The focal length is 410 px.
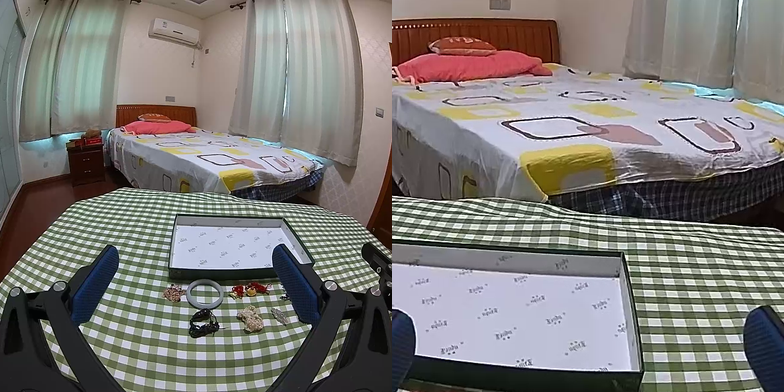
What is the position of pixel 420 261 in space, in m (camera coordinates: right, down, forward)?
(-0.225, 0.089, 0.510)

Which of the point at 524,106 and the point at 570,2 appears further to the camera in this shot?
the point at 570,2

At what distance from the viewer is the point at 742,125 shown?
1.407 metres

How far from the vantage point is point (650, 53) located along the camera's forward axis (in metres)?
2.249

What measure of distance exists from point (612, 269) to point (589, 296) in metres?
0.056

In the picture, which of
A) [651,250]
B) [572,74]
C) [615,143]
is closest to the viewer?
[651,250]

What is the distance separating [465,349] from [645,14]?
7.328ft

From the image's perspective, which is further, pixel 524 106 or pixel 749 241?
pixel 524 106

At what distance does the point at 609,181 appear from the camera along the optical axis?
87.8 cm

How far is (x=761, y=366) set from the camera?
3.80 inches

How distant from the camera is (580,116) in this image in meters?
1.178

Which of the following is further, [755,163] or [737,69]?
[737,69]

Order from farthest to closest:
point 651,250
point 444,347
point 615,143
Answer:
point 615,143 → point 651,250 → point 444,347

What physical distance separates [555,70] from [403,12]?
3.776ft

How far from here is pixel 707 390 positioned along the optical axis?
0.340 m

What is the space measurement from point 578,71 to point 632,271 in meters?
2.415

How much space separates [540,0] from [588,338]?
305.8cm

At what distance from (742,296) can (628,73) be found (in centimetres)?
214.3

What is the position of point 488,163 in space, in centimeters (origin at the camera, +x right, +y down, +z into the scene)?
(-21.4, -7.1, 85.5)

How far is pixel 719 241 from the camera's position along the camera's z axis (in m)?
0.624

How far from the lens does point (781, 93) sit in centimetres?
164.8

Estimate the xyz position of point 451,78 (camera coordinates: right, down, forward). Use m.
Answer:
(-0.761, -0.660, 2.129)

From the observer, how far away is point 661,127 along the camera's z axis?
1184 mm
